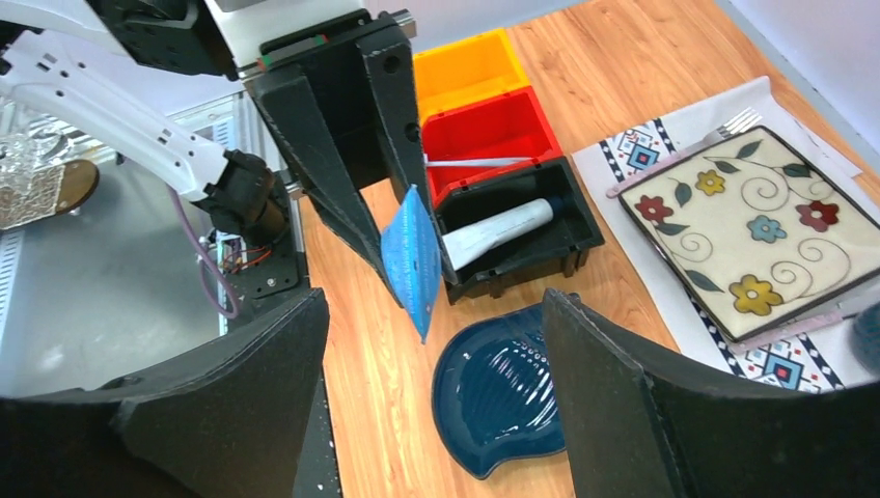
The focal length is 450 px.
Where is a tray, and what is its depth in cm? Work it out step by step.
Pixel: (765, 239)
Endpoints: (713, 146), (803, 312)
Size in pixels = √((803 − 713)² + (312 − 146)²) = 189 px
Physical size ≈ 21.9 cm
Distance from the camera = focal length × physical size ÷ size in pixels = 450 × 21.9 ÷ 189 = 52.1 cm
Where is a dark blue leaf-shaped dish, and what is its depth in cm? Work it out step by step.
Pixel: (496, 412)
Endpoints: (480, 322), (504, 461)
Size in pixels = √((504 − 480)² + (461 − 322)²) = 141 px
Physical size ≈ 14.3 cm
Distance from the camera = focal length × physical size ÷ size in pixels = 450 × 14.3 ÷ 141 = 45.6 cm
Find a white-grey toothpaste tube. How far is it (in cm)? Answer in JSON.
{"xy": [477, 238], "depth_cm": 52.8}
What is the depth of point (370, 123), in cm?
22.2
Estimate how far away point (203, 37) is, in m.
0.246
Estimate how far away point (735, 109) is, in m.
0.582
